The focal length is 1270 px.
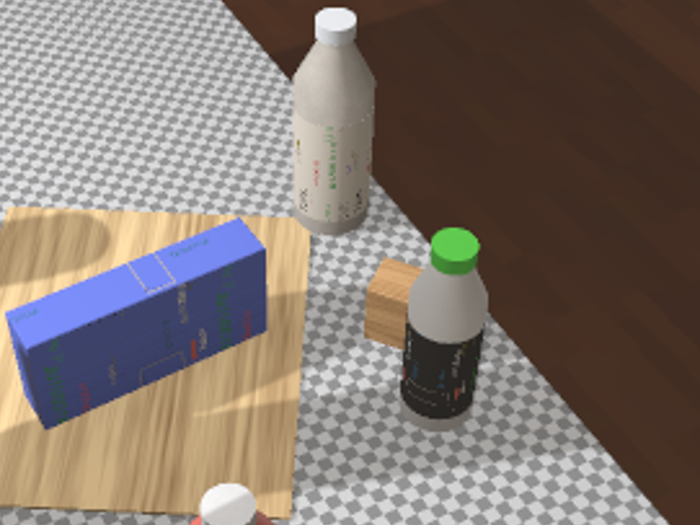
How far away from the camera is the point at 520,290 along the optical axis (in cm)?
225.8

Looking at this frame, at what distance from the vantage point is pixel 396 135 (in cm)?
255.0

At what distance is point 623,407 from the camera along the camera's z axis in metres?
2.08

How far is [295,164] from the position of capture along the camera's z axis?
100.1cm

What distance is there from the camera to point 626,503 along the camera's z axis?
86.2 cm
